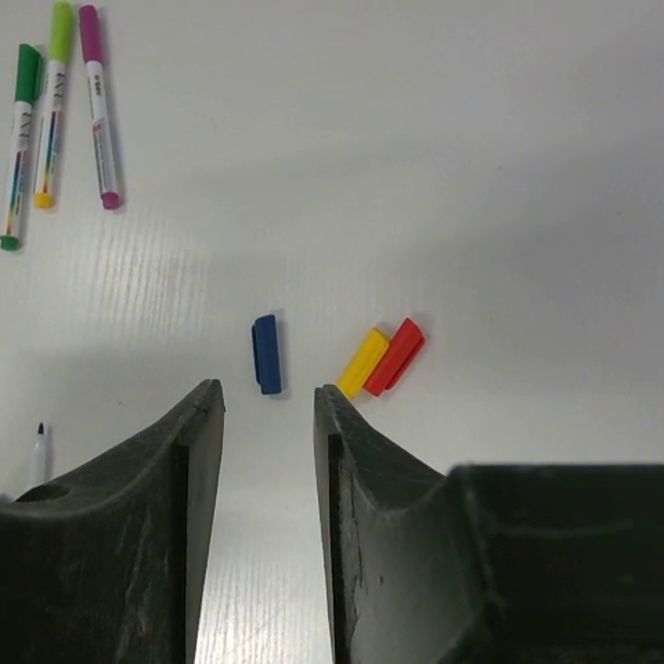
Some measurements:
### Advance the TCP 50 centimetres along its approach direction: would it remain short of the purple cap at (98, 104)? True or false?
false

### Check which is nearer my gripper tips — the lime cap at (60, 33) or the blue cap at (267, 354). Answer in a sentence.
The closer one is the blue cap.

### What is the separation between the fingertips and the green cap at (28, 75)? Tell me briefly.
Around 32.6 centimetres to the green cap at (28, 75).

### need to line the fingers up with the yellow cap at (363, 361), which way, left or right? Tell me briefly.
Should be right.

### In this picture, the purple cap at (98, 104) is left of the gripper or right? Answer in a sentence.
That's left.

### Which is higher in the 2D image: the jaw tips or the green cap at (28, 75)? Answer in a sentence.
The green cap at (28, 75) is higher in the 2D image.

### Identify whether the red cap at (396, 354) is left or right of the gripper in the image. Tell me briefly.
Right, judging by the image.

